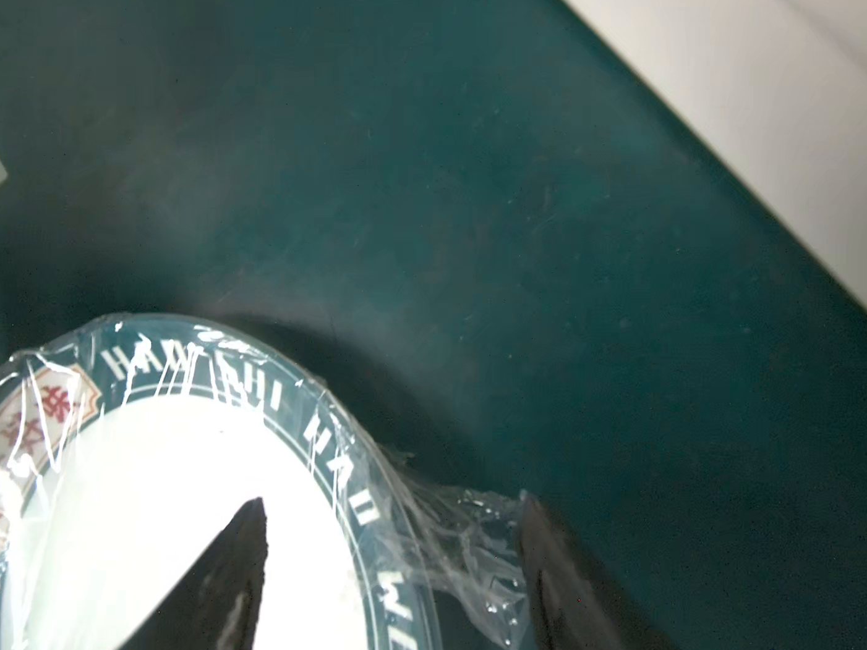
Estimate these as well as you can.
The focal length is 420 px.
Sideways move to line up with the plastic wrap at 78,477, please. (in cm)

I'd say 12.2 cm left.

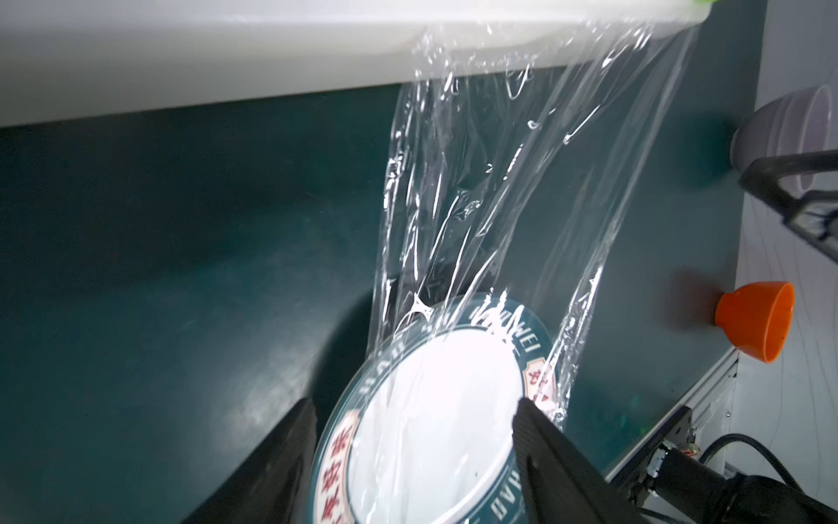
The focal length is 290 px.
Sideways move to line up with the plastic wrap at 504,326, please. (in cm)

I'd say 6.4 cm right.

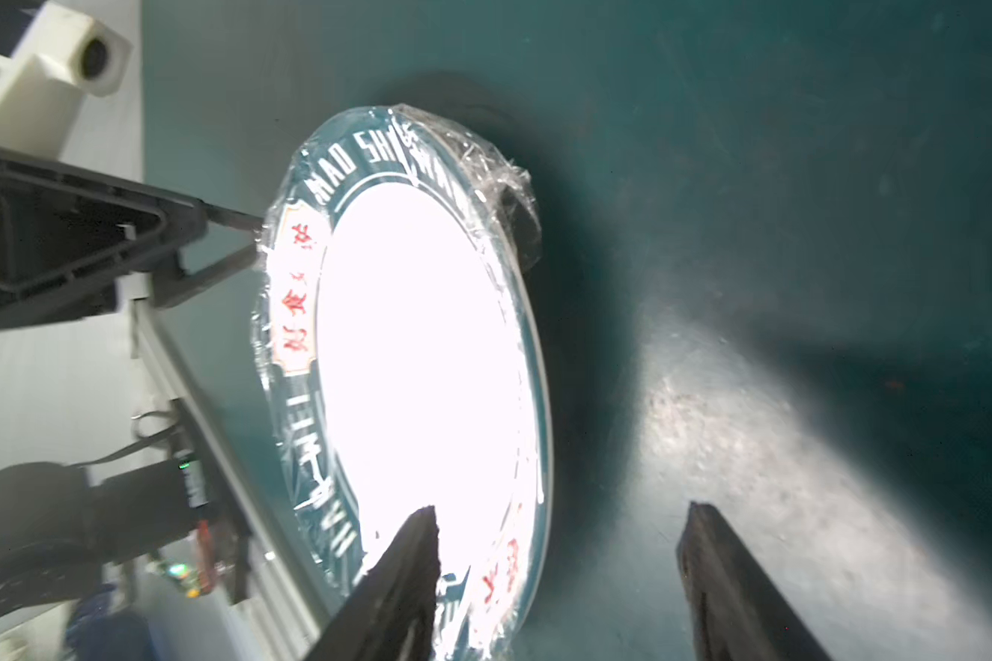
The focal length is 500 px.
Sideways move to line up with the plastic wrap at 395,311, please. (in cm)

I'd say 6.7 cm left.

